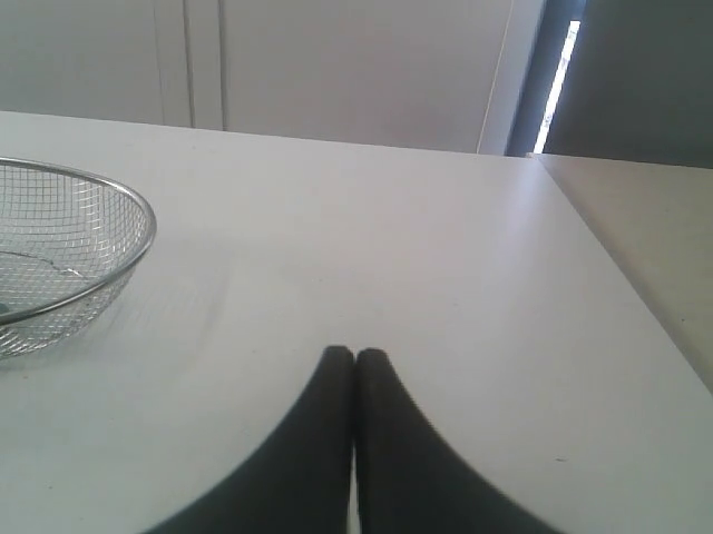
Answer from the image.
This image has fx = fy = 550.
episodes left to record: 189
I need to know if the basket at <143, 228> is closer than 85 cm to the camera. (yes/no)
Yes
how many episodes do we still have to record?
There are 189 episodes left to record.
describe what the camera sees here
A mostly empty white table with a metal mesh basket partly in view on the left, dark gripper fingers at the bottom and pale panels behind.
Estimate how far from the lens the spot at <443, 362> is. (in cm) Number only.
35.7
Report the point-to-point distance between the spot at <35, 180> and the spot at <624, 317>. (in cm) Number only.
47.4
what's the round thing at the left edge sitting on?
a white tabletop
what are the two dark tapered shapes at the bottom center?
the gripper's fingers
